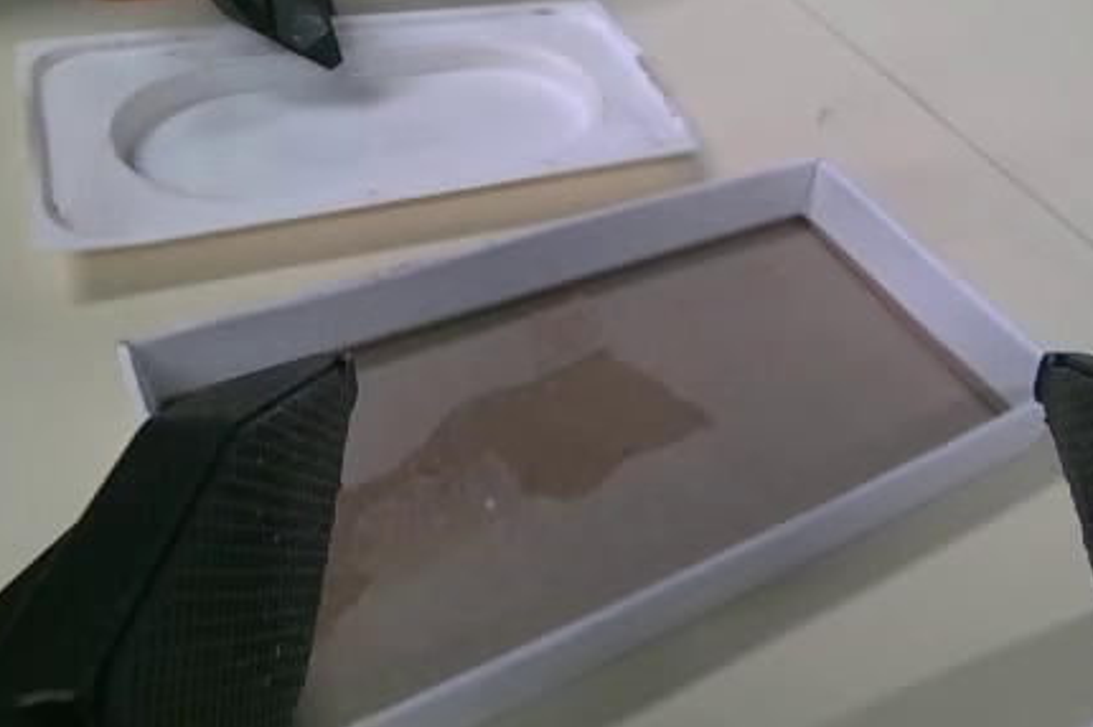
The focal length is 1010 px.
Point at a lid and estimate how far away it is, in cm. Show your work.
Position in the image: (169, 135)
Edges: (32, 149), (657, 87)
Size in pixels = sqrt((657 - 32)^2 + (149 - 87)^2) = 628 px
Actual size ≈ 18.4 cm
Distance = focal length * actual size / size in pixels = 1010 * 18.4 / 628 = 29.6 cm
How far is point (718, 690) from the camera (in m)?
0.185
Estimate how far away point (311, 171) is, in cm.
28.0
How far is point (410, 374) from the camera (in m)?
0.233
